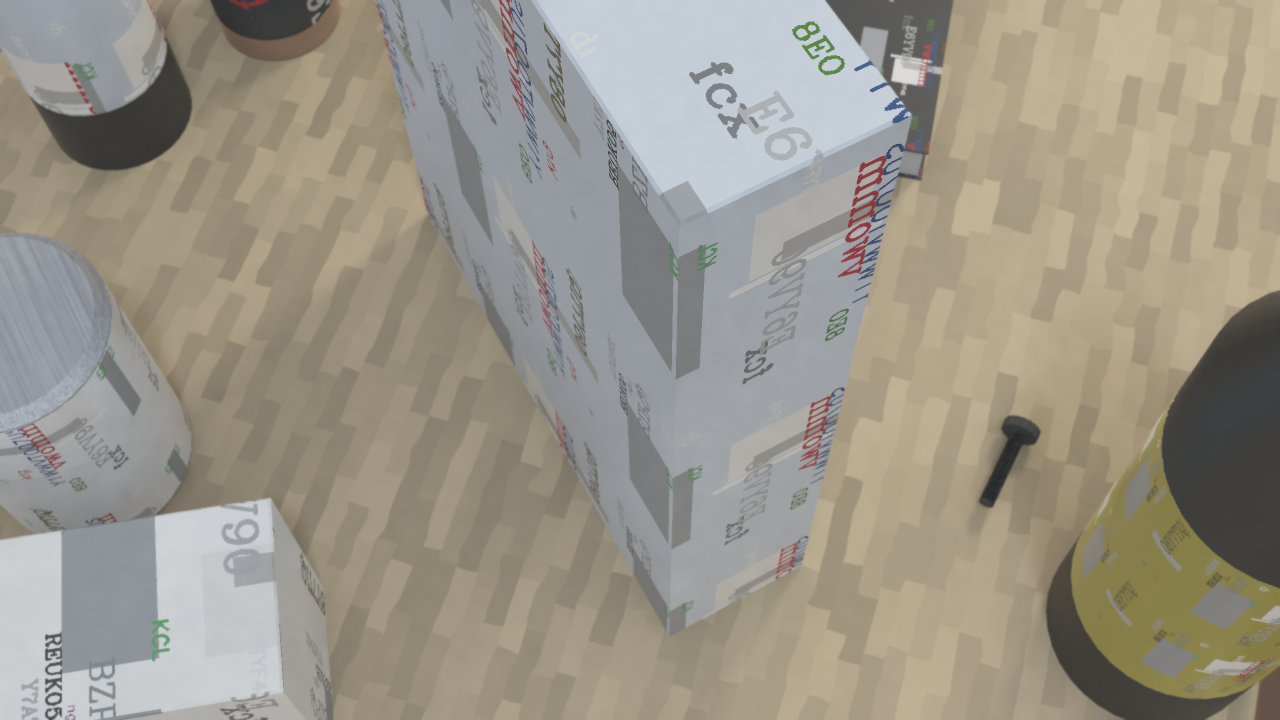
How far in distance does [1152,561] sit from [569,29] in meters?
0.246

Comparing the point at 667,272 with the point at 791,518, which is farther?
the point at 791,518

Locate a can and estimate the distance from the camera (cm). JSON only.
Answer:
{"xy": [79, 397], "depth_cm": 51.5}

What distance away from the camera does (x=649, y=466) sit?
0.470m

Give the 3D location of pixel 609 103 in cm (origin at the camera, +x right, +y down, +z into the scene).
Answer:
(-0.6, -5.4, 33.8)

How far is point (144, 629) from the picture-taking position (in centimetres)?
49.2

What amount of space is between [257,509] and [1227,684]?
1.036 ft

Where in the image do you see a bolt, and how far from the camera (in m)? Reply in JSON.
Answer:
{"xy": [1016, 438], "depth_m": 0.607}

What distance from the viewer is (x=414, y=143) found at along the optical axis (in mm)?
607

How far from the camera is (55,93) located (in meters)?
0.627

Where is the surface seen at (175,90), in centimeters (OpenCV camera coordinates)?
(-19.3, -11.2, 66.7)

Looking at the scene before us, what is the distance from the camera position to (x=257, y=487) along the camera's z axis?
61.1 cm

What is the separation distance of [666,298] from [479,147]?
0.147 m

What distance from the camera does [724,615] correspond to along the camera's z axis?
587 millimetres

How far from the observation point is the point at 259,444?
61.9cm

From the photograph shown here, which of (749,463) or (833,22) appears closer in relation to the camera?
(833,22)

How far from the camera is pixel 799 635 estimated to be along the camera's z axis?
0.583 meters

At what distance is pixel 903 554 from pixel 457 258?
21.0 centimetres

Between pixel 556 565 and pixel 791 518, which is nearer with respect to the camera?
pixel 791 518
